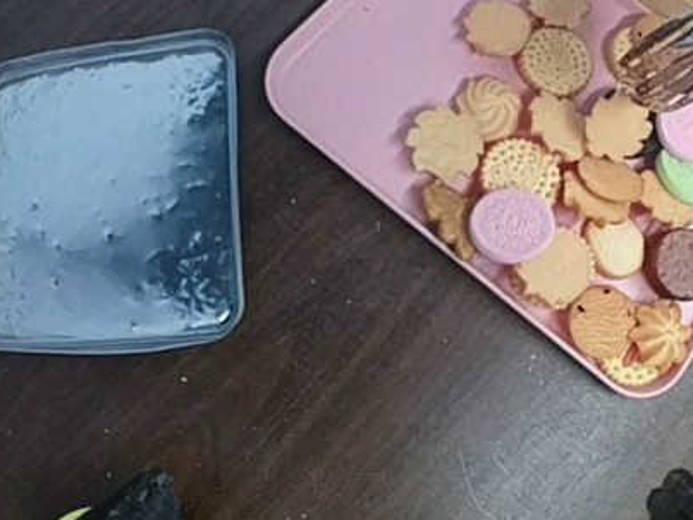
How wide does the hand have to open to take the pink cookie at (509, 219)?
45 mm

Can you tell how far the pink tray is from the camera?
343 mm

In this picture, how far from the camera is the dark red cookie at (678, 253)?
316 mm

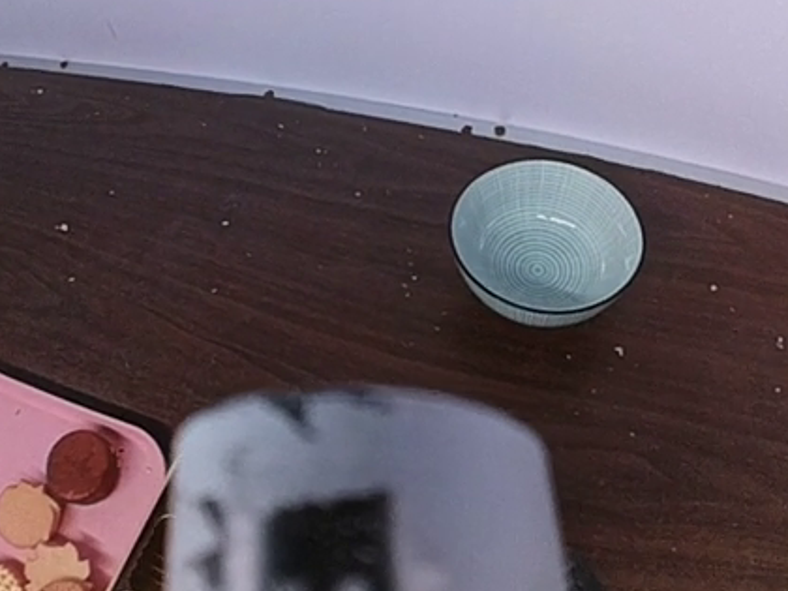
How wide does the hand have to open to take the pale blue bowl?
109 mm

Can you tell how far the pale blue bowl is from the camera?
394 mm

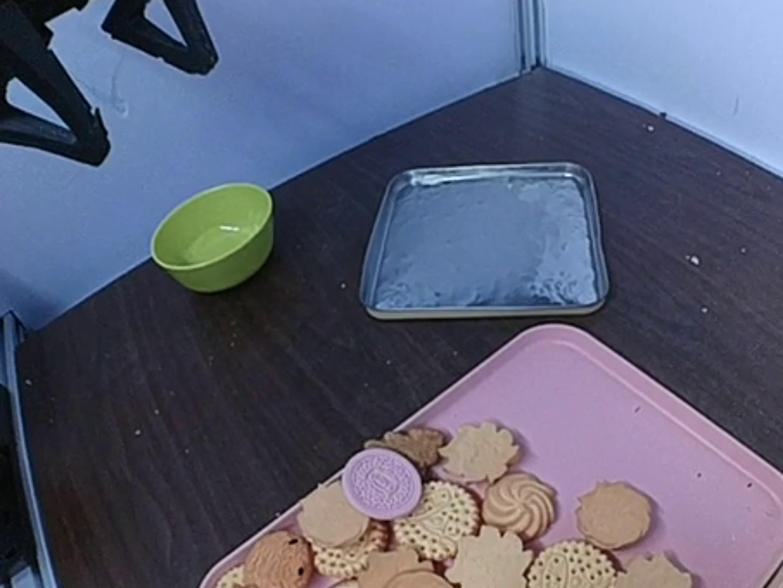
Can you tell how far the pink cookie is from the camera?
312 mm

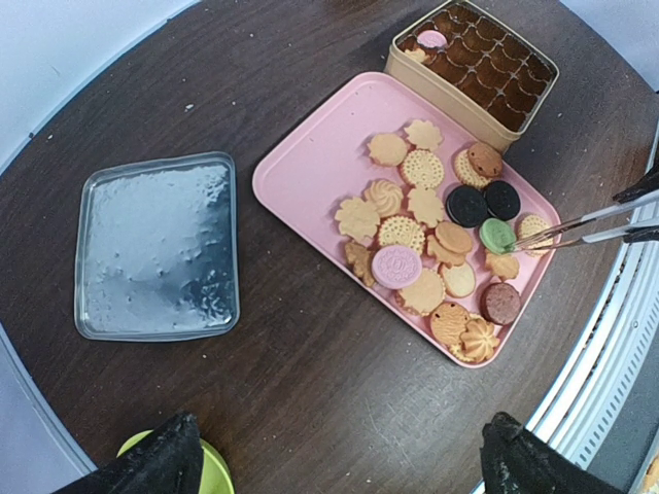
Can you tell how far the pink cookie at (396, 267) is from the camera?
306 mm

